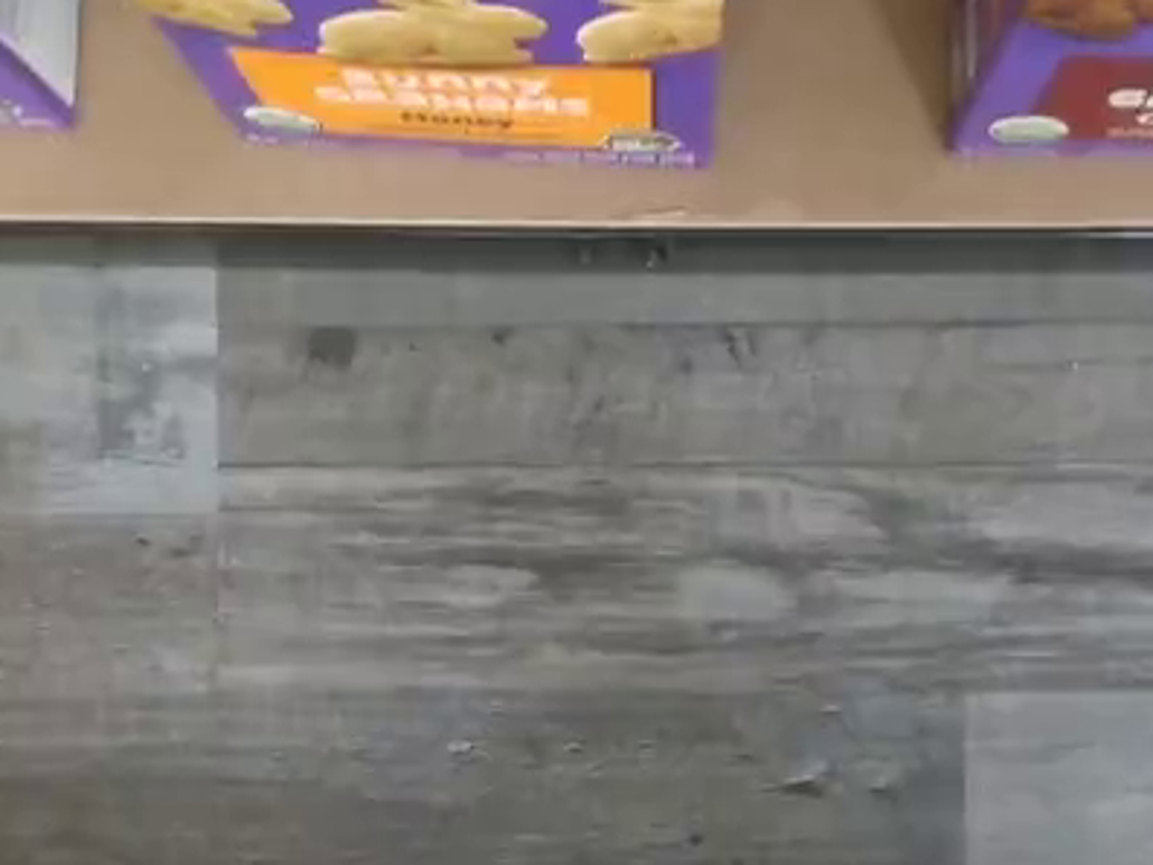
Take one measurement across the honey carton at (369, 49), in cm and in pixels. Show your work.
Actual size ≈ 13.4 cm
Endpoints: (178, 49), (715, 49)
Size in pixels = 715 - 178 = 537 px
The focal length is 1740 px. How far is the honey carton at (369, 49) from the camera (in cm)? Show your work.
Distance = focal length * actual size / size in pixels = 1740 * 13.4 / 537 = 43.4 cm
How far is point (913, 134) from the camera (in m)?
0.515
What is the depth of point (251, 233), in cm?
58.6
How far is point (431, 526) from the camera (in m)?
0.583
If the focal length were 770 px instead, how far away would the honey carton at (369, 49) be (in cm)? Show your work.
Distance = focal length * actual size / size in pixels = 770 * 13.4 / 537 = 19.2 cm
